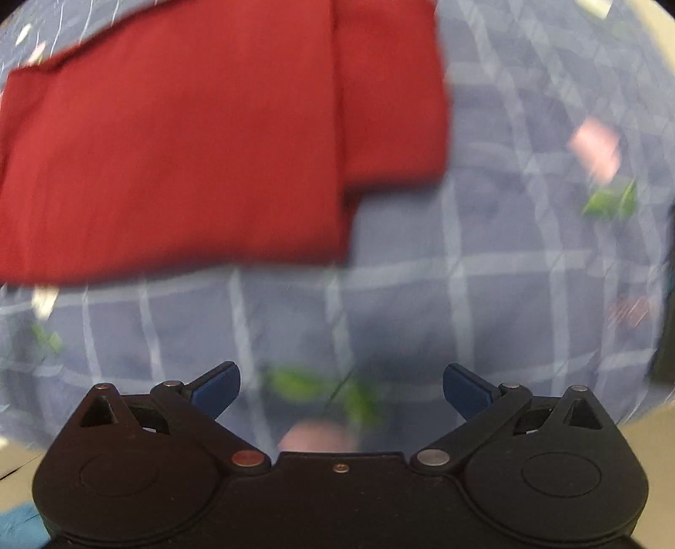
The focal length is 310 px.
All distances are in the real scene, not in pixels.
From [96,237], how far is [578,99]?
373 millimetres

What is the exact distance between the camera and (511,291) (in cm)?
16.5

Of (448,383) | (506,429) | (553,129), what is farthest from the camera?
(553,129)

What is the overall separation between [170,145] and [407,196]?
0.509 feet

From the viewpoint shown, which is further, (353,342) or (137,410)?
(353,342)

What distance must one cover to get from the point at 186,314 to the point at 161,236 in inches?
2.06

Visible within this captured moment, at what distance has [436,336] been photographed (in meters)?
0.17

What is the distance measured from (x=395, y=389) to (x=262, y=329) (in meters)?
0.09

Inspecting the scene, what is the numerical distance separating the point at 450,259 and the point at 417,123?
0.08 m

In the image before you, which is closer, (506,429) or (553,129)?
(506,429)

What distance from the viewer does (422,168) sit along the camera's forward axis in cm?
14.5

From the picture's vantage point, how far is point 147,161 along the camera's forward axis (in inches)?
6.73

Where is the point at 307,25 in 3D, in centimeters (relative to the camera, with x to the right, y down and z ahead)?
(-2.3, -17.9, 15.7)

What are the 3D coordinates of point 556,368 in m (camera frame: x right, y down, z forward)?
(0.139, 0.051, 0.166)

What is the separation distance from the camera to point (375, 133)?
14.5cm

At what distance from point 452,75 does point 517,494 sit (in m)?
0.21

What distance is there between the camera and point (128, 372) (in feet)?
0.63

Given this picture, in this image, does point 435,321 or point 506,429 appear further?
point 435,321

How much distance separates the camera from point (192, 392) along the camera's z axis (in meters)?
0.09

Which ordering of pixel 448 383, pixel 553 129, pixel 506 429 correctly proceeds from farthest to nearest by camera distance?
pixel 553 129
pixel 448 383
pixel 506 429

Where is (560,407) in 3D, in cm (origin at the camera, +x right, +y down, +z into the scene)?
(6.1, 3.3, 6.8)

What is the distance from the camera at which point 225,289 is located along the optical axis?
181 mm

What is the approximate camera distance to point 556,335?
0.17m
